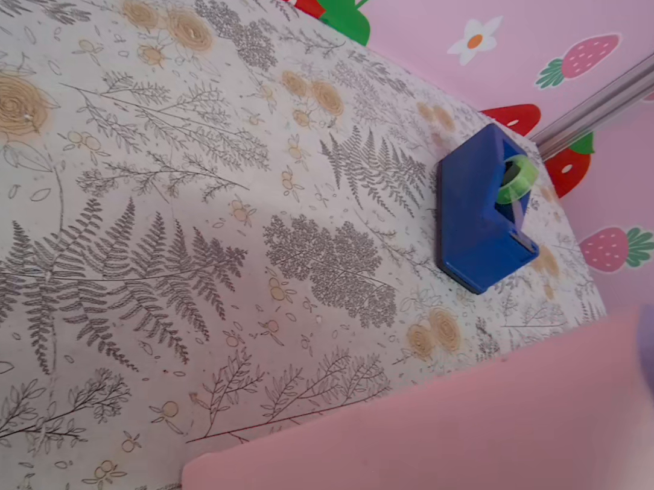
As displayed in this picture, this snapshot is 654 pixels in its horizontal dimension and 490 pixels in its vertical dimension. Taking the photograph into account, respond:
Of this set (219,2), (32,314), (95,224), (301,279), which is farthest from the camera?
(219,2)

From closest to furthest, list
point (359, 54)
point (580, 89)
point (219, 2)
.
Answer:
point (219, 2) → point (359, 54) → point (580, 89)

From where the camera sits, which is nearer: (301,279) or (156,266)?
(156,266)

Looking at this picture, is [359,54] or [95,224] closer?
[95,224]

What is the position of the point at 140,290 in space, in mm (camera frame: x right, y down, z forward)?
(-108, 24, 217)

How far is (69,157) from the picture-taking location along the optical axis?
0.741 feet

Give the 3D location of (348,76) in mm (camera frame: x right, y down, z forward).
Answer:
(17, -169, 483)

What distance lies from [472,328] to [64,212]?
0.36 metres

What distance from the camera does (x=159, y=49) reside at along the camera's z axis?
1.035ft

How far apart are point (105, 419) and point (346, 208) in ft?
0.85

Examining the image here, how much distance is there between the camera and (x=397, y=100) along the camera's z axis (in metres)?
0.53

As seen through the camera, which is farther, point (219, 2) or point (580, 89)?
point (580, 89)

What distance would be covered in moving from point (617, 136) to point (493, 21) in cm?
30.0

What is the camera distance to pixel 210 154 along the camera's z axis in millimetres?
300

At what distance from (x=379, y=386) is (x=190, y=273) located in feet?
0.53

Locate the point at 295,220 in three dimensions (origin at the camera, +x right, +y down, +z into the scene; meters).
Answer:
(-0.027, -0.016, 0.327)

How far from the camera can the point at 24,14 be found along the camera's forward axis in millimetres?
250

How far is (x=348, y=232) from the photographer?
0.36m

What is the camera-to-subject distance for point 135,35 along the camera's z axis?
1.002 feet

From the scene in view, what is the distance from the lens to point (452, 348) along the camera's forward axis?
383 millimetres

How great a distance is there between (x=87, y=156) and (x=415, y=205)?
321mm

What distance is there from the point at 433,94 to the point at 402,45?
73 mm

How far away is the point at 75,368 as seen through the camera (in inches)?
6.97
